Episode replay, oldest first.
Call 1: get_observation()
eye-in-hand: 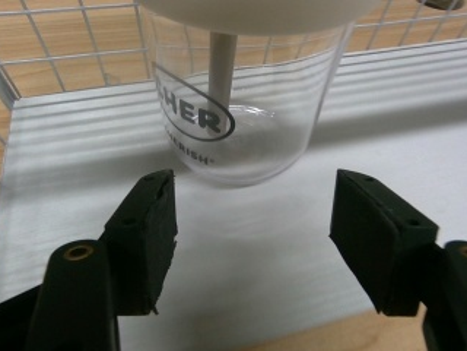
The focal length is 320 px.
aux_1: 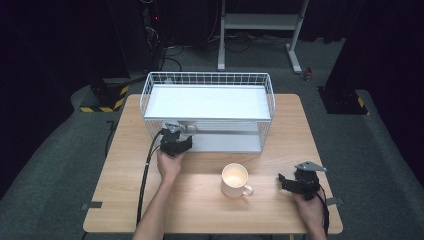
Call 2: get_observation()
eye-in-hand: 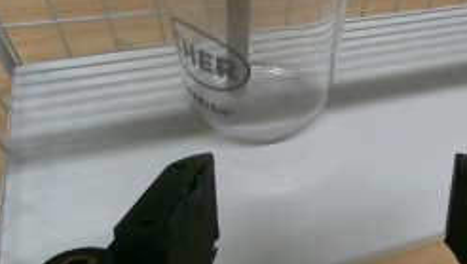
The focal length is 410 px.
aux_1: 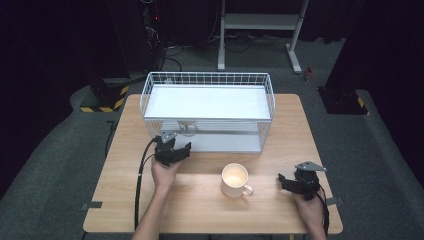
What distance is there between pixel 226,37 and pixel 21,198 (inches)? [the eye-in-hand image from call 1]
4.8 in

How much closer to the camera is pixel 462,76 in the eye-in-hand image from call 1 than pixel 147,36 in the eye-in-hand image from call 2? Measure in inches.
2.6 in

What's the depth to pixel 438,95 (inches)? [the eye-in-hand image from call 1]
7.7 in

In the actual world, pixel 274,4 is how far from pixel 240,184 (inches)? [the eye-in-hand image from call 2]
3.1 in

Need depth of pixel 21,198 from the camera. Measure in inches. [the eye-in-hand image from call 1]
5.6 in

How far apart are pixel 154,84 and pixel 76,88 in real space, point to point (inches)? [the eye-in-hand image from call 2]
1.5 in

